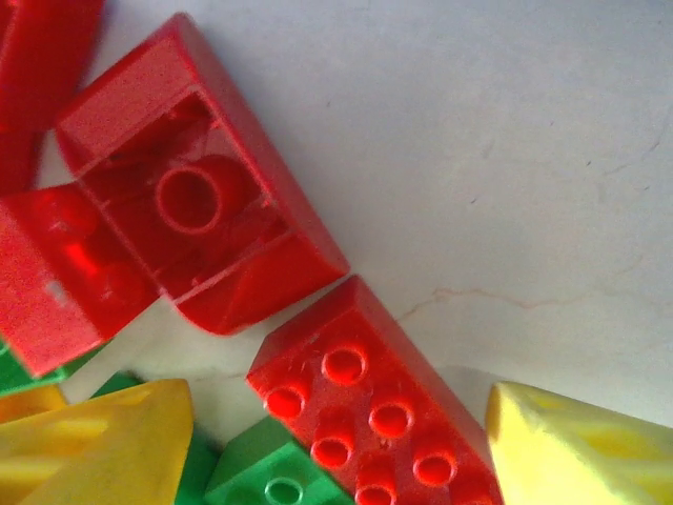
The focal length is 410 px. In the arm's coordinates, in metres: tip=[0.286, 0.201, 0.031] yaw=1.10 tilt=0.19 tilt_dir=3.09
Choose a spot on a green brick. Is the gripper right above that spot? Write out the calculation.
Green brick: at (265, 468)
Spot straight below the gripper: (340, 400)
Offset right in the image ≈ -0.018 m
Offset up in the image ≈ -0.020 m
Image right, in the arm's axes = (cos(yaw), sin(yaw)) = (cos(1.10), sin(1.10)) = (0.454, 0.891)
Image up, in the arm's axes = (-sin(yaw), cos(yaw)) = (-0.891, 0.454)
Move = offset right * image right + offset up * image up = -0.018 * (0.454, 0.891) + (-0.020) * (-0.891, 0.454) = (0.010, -0.025) m
Goal = tip + move = (0.286, 0.201) + (0.010, -0.025) = (0.296, 0.176) m
Length of the move = sqrt(0.010^2 + (-0.025)^2) = 0.027 m
Lined up (within 0.02 m)? 0.027 >= 0.02, so no
